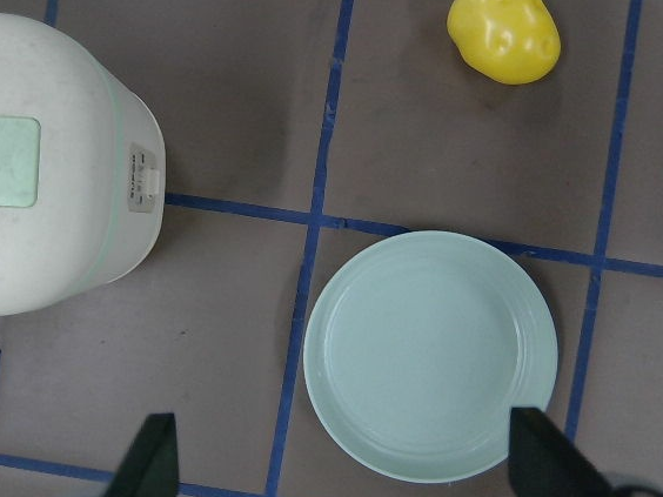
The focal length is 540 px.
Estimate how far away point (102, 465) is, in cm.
45.9
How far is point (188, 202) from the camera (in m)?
0.458
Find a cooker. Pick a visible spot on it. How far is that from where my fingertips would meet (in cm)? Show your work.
Where the fingertips would meet: pixel (340, 425), depth ≈ 16.0 cm
Cooker: pixel (25, 167), depth ≈ 26.9 cm
Forward = object depth - fingertip depth = 26.9 - 16.0 = 10.9 cm
Right of the fingertips ≈ -14.9 cm
Down from the fingertips ≈ -8.7 cm
Total distance = √(forward² + right² + down²) = √(10.9² + (-14.9)² + (-8.7)²) = 20.4 cm
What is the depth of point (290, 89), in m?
0.457
